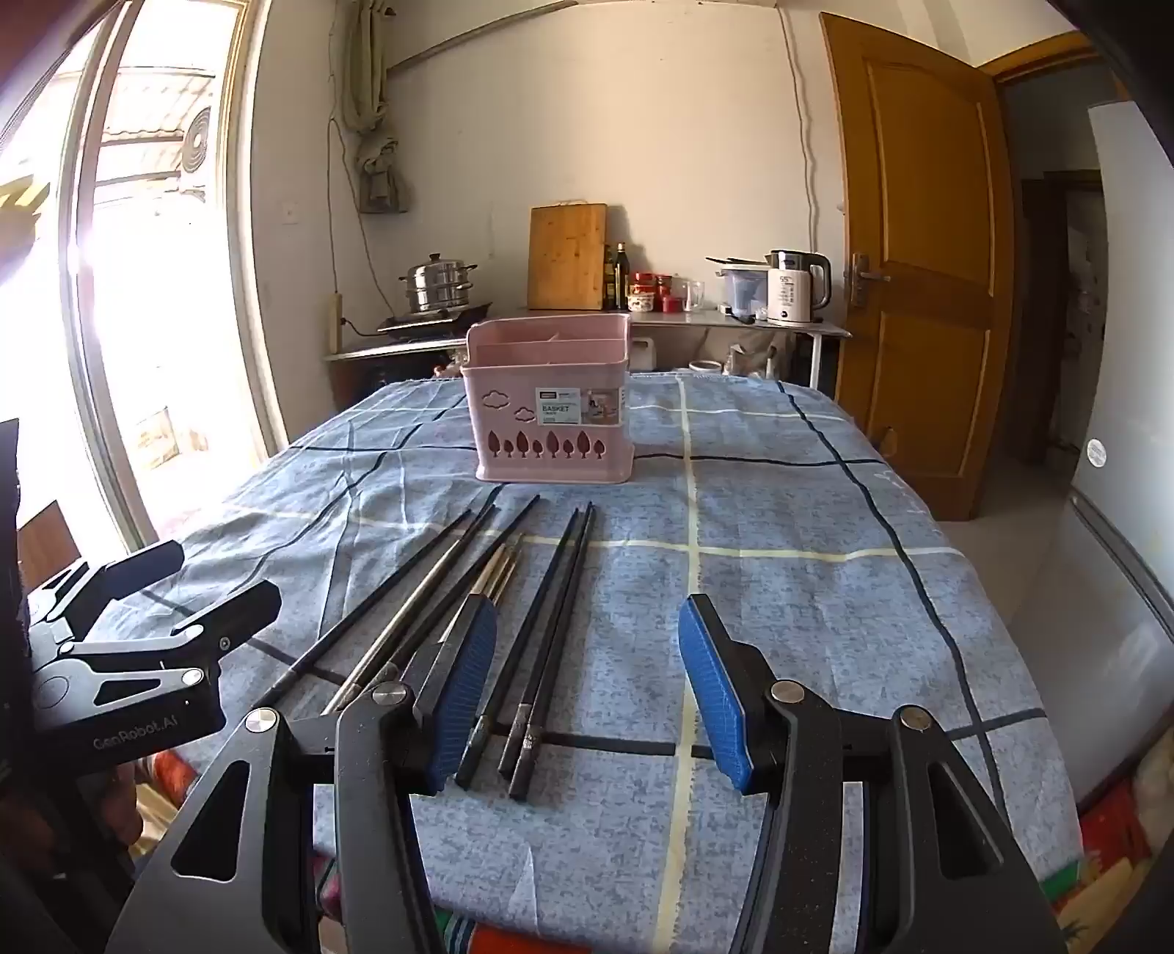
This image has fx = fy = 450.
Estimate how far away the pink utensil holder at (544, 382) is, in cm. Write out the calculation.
True span ≈ 14.1 cm
Edge pixels: (468, 402), (625, 397)
Span in the image = √((625 − 468)² + (402 − 397)²) = 157 px
Distance = focal length × true span / span in the image = 450 × 14.1 / 157 = 40.4 cm
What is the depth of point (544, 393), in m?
0.380
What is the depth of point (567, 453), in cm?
40.8
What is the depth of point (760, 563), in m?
0.287
